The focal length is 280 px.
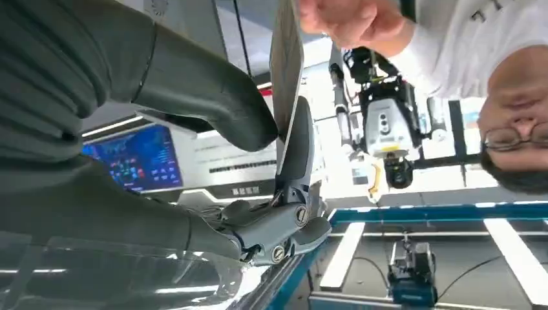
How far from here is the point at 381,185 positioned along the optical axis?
6.330ft

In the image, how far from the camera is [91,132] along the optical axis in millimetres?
7093

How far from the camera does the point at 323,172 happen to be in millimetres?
6049

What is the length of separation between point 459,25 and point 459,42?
0.131ft

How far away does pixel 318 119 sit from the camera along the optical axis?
6.002m

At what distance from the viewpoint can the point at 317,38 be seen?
3889 mm

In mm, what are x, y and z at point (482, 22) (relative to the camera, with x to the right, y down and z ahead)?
(482, -311, 642)

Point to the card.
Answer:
(286, 61)

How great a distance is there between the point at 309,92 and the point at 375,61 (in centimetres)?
420.1

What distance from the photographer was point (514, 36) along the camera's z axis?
62.0 centimetres

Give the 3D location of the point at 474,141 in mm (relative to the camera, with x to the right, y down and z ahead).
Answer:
(3442, -261, 4784)

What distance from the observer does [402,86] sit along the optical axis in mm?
1787

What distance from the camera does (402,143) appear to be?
1.702 m
